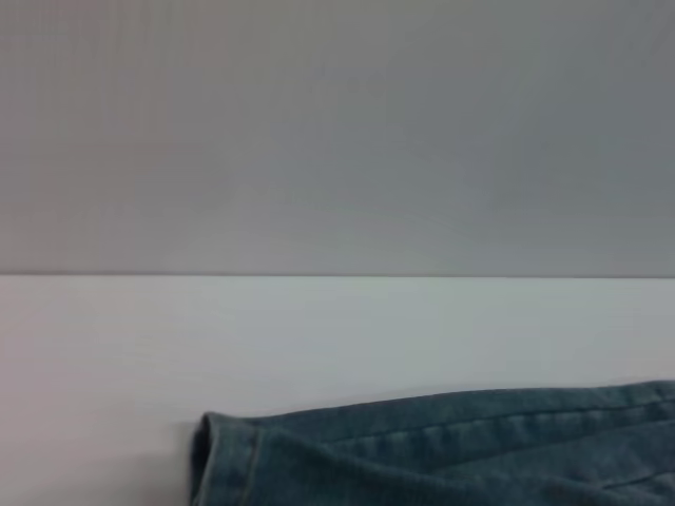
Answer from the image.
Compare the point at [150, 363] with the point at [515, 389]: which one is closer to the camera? point at [150, 363]
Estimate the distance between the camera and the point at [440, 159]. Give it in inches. 12.8
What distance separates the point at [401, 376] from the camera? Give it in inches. 13.1
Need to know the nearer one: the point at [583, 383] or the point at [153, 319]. point at [153, 319]
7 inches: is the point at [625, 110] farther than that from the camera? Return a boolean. true
